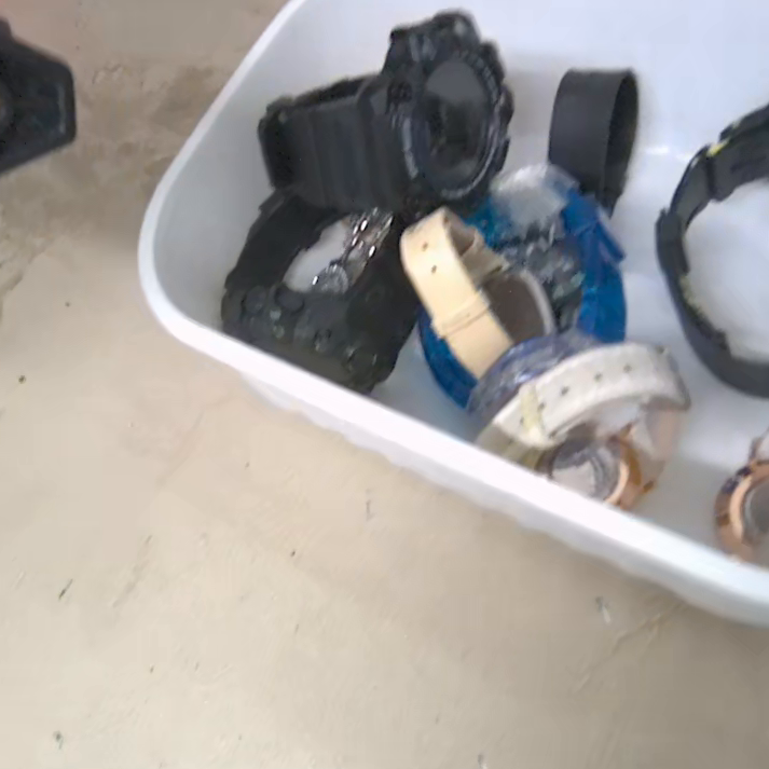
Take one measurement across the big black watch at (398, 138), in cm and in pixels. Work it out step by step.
Physical span ≈ 7.1 cm
Opposite edges: (301, 197), (504, 75)
Span in pixels = √((504 − 301)² + (197 − 75)²) = 237 px
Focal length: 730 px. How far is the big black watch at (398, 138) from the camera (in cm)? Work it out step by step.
Depth = focal length × physical span ÷ span in pixels = 730 × 7.1 ÷ 237 = 21.9 cm
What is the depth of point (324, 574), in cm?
24.6
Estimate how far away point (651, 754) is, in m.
0.20
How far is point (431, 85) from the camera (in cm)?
21.3
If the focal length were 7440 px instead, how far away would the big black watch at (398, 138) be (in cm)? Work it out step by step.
Depth = focal length × physical span ÷ span in pixels = 7440 × 7.1 ÷ 237 = 222.9 cm
